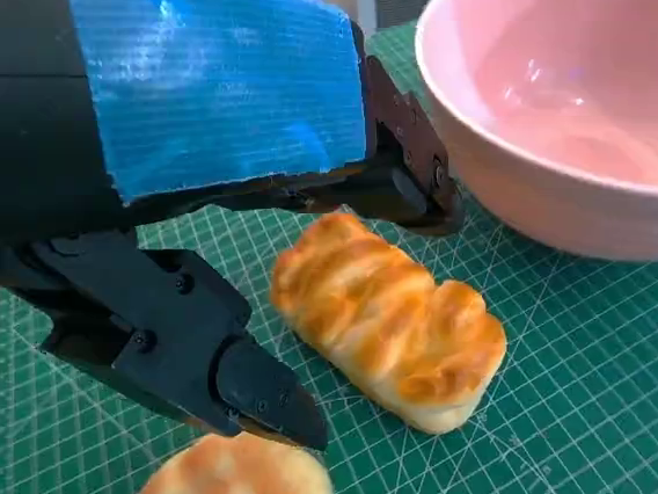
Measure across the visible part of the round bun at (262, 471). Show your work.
Actual size ≈ 6.0 cm
Endpoints: (155, 471), (327, 471)
Apparent size = 327 − 155 = 172 px
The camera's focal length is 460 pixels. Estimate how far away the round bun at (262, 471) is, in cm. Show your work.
Depth = focal length × actual size / apparent size = 460 × 6.0 / 172 = 16.0 cm
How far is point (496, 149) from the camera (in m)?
0.160
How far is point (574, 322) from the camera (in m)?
0.221
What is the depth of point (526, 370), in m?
0.209
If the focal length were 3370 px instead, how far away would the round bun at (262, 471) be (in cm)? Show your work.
Depth = focal length × actual size / apparent size = 3370 × 6.0 / 172 = 117.6 cm
